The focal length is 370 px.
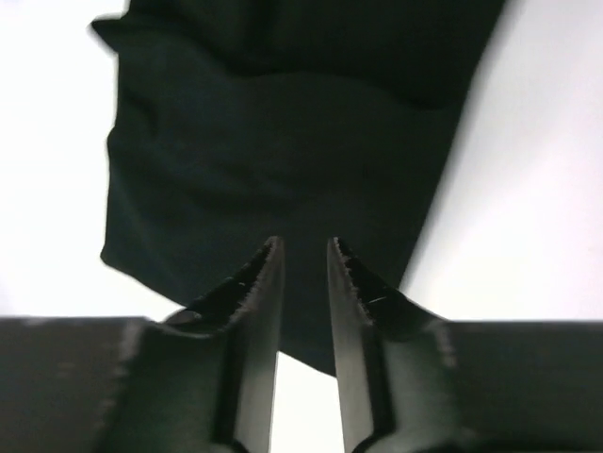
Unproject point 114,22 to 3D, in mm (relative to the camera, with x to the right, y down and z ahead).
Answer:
(-144, -156, 274)

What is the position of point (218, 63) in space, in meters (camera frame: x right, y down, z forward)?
(-0.059, -0.111, 0.245)

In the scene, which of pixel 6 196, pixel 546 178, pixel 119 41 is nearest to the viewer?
pixel 546 178

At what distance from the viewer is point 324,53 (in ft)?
0.716

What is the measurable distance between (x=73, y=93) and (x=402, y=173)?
284mm

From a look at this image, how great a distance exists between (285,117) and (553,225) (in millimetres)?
167

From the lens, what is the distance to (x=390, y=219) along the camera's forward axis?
225 mm

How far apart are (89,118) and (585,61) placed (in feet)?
1.136

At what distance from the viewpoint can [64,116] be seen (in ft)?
1.055

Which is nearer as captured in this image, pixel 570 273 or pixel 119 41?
pixel 570 273

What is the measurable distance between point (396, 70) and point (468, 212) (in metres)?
0.090

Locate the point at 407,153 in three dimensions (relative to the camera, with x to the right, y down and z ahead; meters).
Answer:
(0.059, -0.044, 0.213)

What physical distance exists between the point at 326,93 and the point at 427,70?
5.9 cm

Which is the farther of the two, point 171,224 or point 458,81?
point 171,224

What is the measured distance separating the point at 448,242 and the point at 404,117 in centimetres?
7.7

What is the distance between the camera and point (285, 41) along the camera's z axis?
0.225m

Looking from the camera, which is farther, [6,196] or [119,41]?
[6,196]

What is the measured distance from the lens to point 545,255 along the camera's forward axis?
0.654 feet

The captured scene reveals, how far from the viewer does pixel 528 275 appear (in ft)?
0.672

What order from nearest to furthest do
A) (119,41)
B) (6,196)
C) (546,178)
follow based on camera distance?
1. (546,178)
2. (119,41)
3. (6,196)

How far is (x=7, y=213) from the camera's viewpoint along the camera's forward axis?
1.274 feet

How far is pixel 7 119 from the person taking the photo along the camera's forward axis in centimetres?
35.3

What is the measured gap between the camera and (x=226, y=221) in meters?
0.272
